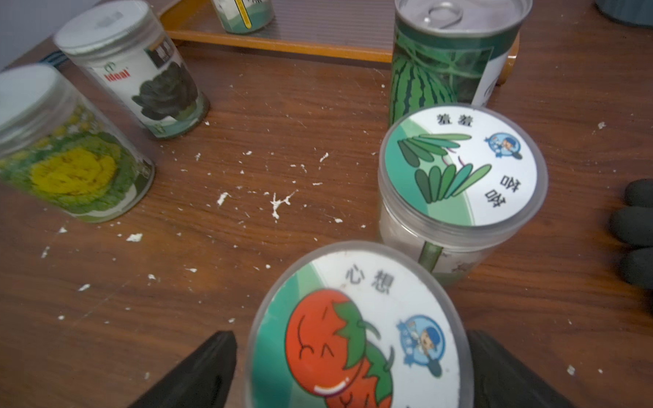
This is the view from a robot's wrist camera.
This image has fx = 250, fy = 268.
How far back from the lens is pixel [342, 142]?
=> around 273 mm
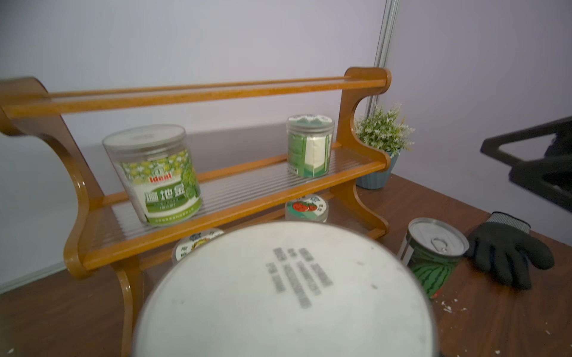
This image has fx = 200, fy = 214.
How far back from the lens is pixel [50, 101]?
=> around 180 mm
